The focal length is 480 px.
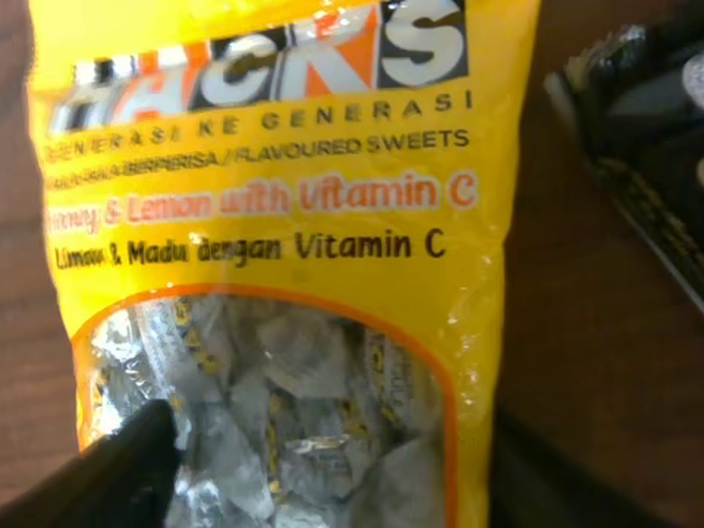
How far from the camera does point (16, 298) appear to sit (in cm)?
13.8

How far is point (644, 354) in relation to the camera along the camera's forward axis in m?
0.089

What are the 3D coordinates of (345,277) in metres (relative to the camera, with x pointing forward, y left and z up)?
(0.075, 0.001, -0.002)

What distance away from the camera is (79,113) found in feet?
0.310

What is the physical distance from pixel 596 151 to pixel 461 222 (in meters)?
0.024

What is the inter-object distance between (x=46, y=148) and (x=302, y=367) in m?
0.074

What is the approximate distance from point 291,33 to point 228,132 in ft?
0.071

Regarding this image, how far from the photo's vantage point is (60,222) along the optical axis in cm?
9.3

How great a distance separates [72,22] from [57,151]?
0.105ft

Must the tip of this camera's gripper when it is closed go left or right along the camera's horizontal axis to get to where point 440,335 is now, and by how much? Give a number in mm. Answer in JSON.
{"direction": "right", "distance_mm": 21}

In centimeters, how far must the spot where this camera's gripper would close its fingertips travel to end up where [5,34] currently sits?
14.5

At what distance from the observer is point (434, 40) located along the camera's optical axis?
7.7cm

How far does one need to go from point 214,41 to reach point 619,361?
9.6 cm

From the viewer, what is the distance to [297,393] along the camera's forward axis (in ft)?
0.257

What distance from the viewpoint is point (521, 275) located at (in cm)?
9.4

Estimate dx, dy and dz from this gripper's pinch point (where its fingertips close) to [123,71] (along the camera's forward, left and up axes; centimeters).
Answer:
(0.0, 3.9, 7.5)

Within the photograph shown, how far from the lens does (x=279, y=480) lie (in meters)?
0.080

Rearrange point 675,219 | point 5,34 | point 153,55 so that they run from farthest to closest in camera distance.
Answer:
point 5,34, point 153,55, point 675,219

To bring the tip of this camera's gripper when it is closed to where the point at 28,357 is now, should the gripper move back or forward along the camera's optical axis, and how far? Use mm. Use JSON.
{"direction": "forward", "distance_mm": 44}

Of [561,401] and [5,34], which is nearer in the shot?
[561,401]

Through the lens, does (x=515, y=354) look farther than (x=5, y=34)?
No

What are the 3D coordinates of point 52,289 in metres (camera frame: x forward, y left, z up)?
(0.133, 0.089, -0.008)

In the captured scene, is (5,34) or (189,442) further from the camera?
(5,34)

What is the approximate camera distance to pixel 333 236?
0.249ft

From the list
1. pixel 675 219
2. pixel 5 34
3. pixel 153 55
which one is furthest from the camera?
pixel 5 34

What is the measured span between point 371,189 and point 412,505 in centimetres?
5.1

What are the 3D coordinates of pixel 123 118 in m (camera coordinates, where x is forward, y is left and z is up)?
(0.090, 0.045, 0.029)
